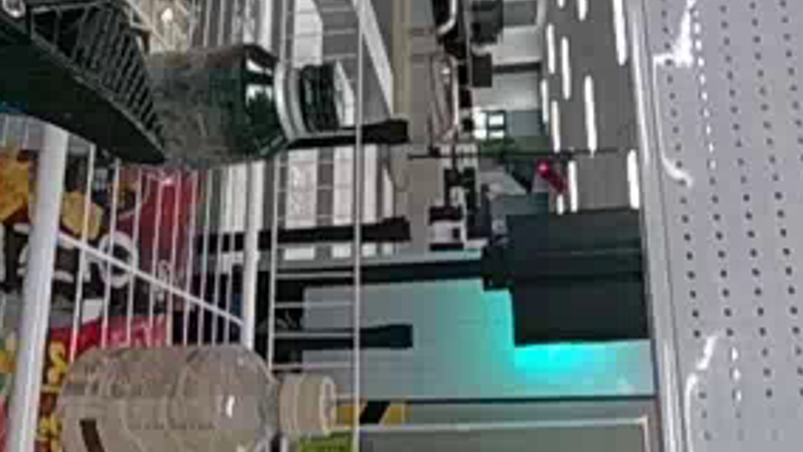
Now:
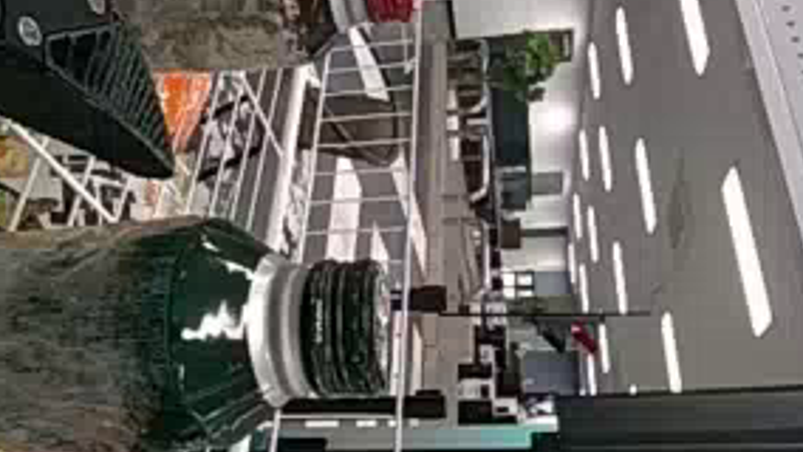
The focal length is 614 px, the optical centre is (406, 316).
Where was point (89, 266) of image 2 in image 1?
[194, 61]
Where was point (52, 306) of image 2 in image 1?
[180, 80]
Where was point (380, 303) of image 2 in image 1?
[335, 78]
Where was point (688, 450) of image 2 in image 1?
[614, 255]
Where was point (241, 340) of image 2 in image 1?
[270, 95]
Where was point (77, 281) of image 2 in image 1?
[190, 68]
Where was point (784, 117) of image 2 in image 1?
out of view
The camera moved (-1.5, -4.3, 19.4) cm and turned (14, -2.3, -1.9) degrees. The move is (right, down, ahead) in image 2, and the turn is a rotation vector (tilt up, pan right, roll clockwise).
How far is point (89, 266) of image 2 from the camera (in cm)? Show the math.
In image 1: (194, 61)
Lens distortion: small
Without the rotation = (194, 61) rotated by (-14, 2.3, 1.9) degrees = (240, 220)
Disparity in x = 240 − 89 = 151 px
Pixels from centre = 240 − 406 = -166 px
Depth = (focal length × move right − pixels from centre × move ahead) ÷ disparity = (614 × (-1.5) − (-166) × 19.4) ÷ 151 = (-921 − (-3220.4)) ÷ 151 = 2299.4 ÷ 151 = 15.2 cm
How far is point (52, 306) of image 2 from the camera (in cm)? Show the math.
In image 1: (180, 80)
Lens distortion: small
Without the rotation = (180, 80) rotated by (-14, 2.3, 1.9) degrees = (225, 236)
Disparity in x = 225 − 52 = 173 px
Pixels from centre = 225 − 406 = -181 px
Depth = (focal length × move right − pixels from centre × move ahead) ÷ disparity = (614 × (-1.5) − (-181) × 19.4) ÷ 173 = (-921 − (-3511.4)) ÷ 173 = 2590.4 ÷ 173 = 15.0 cm
